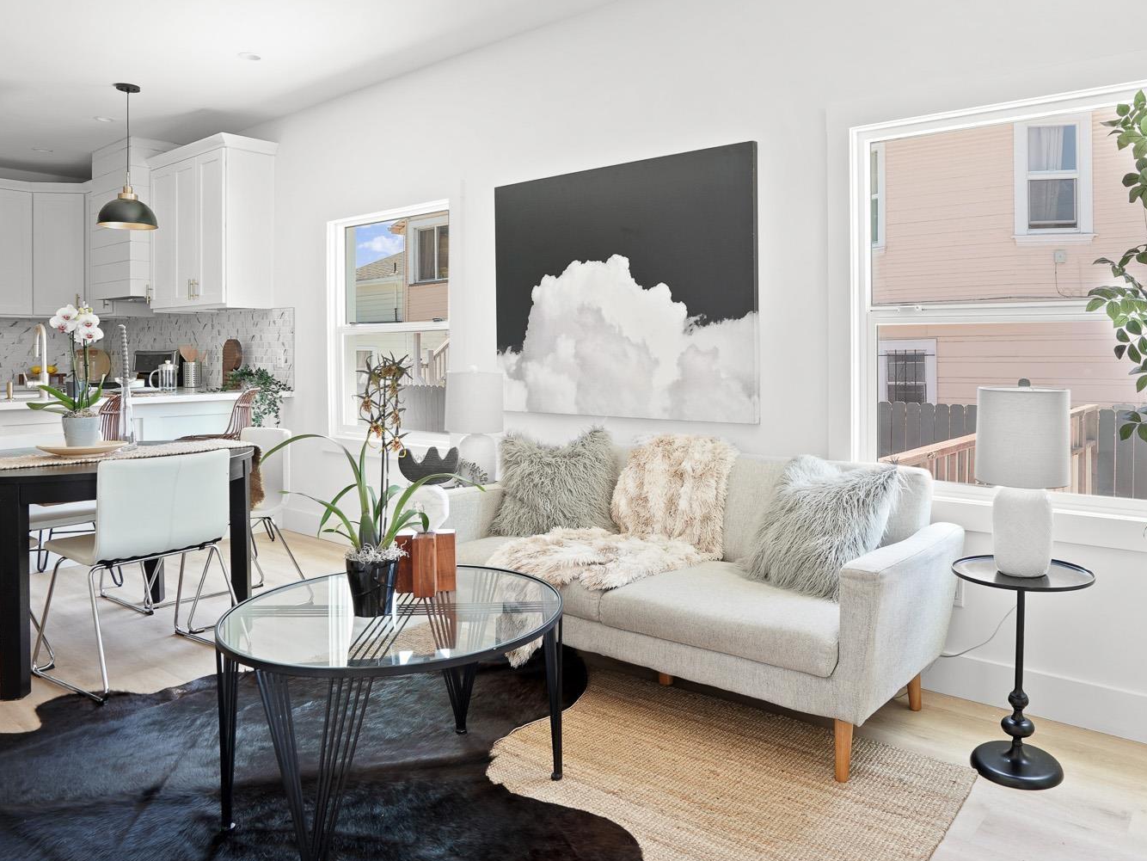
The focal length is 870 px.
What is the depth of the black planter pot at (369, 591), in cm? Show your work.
Opposite edges: (372, 561), (372, 617)
Real size ≈ 15.0 cm
Apparent size = 617 - 561 = 56 px
Distance = focal length × real size / apparent size = 870 × 15.0 / 56 = 233.0 cm
